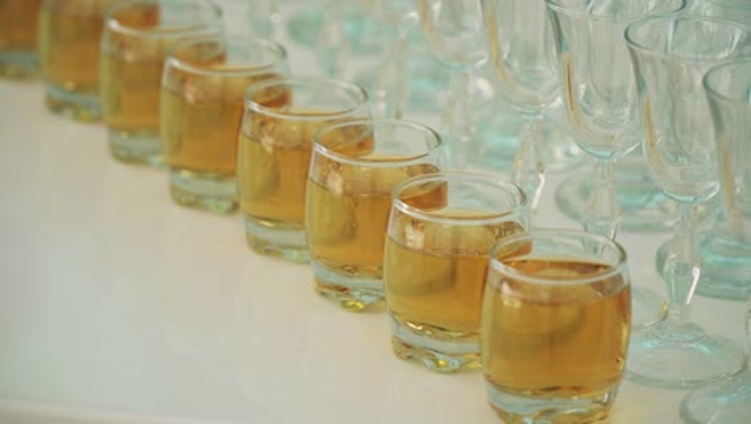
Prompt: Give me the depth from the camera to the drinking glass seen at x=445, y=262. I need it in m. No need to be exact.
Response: 1.2 m.

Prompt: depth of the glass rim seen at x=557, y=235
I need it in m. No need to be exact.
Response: Around 1.2 m.

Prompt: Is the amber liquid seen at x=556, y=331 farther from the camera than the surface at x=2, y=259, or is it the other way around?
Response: That would be the surface at x=2, y=259.

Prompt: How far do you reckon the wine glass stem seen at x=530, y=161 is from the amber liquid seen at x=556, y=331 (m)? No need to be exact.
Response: Looks like 0.2 m.

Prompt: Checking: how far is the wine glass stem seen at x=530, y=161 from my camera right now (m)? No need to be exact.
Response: Depth: 1.3 m.

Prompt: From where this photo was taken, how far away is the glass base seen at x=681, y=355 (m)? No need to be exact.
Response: I'd say 1.2 m.

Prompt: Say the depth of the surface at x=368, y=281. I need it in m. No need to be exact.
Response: 1.3 m or so.

